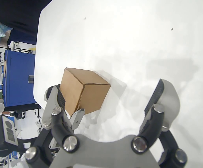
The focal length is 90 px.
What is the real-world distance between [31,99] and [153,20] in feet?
4.769

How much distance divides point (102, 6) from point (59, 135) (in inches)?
11.91

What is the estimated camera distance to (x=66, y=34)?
0.361m

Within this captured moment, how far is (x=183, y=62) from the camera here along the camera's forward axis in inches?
5.34

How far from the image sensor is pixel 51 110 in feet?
0.285

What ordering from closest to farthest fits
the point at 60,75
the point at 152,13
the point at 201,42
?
the point at 201,42 < the point at 152,13 < the point at 60,75

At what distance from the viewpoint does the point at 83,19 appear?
29.3 cm

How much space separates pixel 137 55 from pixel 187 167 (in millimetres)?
204

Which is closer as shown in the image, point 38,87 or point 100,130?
point 100,130

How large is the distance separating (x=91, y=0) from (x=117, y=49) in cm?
19.3

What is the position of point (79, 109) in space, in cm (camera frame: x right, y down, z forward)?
(-4.0, 5.0, 19.0)

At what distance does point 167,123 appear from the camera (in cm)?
7.3

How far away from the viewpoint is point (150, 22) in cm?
16.4

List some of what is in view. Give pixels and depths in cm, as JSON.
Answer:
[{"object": "carton", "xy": [91, 96], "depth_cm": 19.7}]

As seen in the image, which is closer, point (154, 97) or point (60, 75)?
point (154, 97)

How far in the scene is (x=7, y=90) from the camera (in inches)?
39.81

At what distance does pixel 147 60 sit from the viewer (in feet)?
0.560

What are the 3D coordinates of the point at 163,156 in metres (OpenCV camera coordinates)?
(0.049, 0.057, 0.071)
